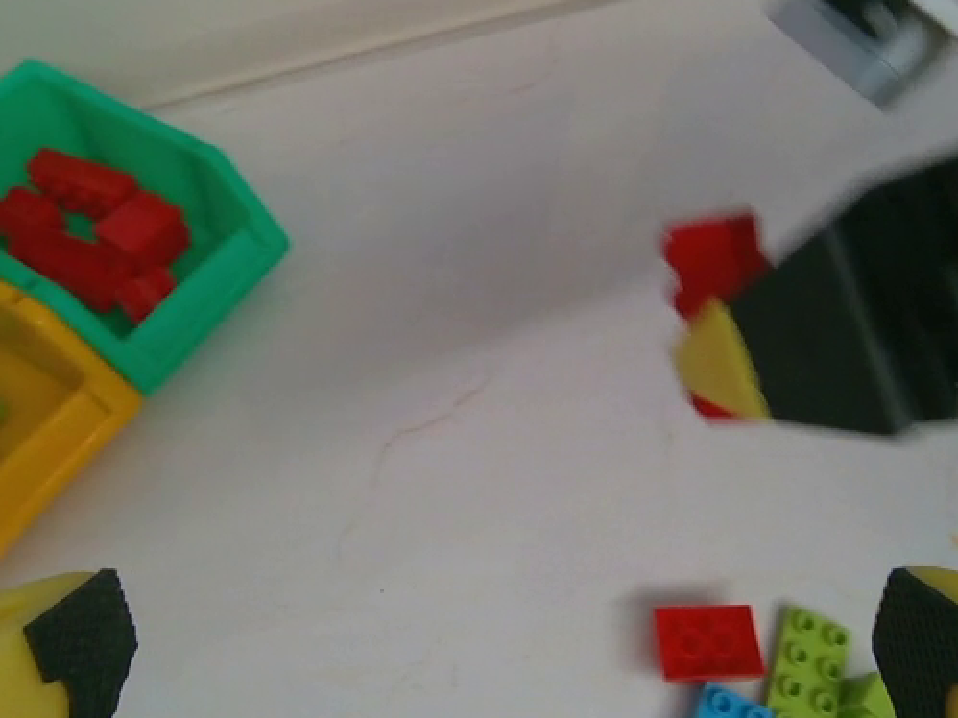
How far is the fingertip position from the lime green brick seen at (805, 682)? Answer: About 12.8 in straight-line.
